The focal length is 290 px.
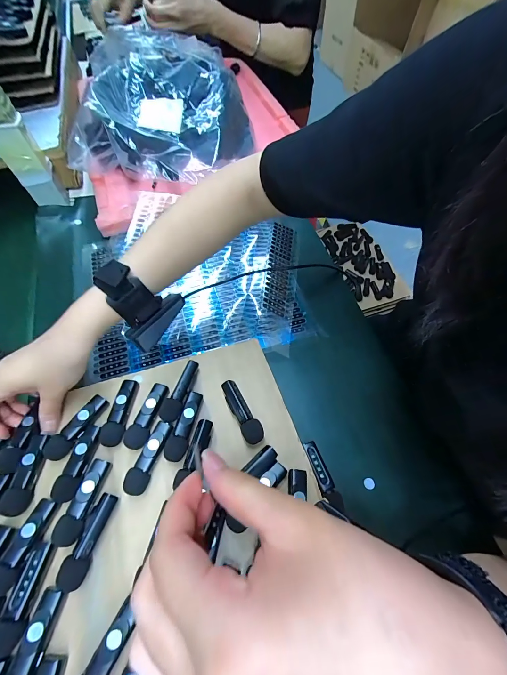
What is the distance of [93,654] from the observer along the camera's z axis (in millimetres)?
200

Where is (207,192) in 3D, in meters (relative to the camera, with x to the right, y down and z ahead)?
(-0.041, -0.131, 0.264)

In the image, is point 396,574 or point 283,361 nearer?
point 396,574

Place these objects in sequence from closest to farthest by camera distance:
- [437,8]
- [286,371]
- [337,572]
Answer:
[337,572]
[286,371]
[437,8]

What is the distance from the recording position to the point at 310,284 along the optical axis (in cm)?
39.6

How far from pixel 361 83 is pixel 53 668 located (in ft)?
8.96

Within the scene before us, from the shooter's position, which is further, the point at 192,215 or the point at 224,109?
the point at 224,109

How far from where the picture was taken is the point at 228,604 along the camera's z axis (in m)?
0.08

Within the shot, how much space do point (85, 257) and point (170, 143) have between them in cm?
23.6

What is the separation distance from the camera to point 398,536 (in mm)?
252

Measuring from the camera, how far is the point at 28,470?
0.828 ft

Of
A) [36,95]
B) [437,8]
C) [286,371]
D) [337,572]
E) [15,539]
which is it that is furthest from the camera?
[437,8]

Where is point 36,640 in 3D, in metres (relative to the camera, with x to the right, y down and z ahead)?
(-0.146, 0.205, 0.198)

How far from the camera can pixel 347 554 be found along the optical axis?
0.313 ft

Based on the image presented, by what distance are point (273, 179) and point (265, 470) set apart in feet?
0.85

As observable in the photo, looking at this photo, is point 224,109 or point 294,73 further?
point 294,73

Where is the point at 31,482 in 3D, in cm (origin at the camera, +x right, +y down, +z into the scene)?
(-19.1, 12.5, 25.2)

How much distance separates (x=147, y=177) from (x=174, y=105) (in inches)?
6.75

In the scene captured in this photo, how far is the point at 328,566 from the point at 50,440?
27.1 centimetres

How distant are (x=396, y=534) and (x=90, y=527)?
0.25m

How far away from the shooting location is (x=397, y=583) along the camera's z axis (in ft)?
0.30

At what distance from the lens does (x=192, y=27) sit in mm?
621

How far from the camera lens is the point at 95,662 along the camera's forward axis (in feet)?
0.65
